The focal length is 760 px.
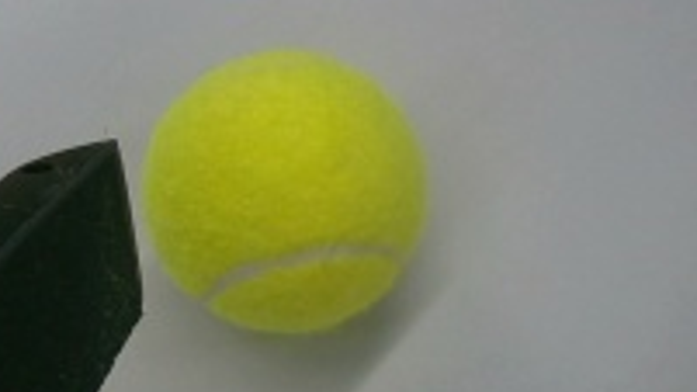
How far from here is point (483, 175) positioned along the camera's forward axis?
22.5 cm

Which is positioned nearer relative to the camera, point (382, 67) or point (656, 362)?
point (656, 362)

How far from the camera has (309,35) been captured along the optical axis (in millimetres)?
244

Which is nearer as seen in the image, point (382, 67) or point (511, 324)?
point (511, 324)

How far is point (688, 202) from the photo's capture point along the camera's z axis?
0.735 feet

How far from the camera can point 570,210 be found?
8.69 inches

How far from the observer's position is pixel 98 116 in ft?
0.748

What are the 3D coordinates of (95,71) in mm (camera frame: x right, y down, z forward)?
(-75, -37, 235)

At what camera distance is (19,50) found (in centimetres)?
23.8

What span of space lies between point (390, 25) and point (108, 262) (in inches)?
6.81

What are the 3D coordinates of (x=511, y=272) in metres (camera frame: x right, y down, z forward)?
(0.047, 0.022, 0.211)

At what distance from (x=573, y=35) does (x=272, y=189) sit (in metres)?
0.142

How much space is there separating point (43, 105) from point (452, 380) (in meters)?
0.142

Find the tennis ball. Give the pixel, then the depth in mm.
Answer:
(285, 192), 153 mm

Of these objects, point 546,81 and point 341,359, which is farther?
point 546,81

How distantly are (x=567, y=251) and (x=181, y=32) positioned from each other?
0.446 ft

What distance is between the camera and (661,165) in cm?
23.0

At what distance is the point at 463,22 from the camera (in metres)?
0.250
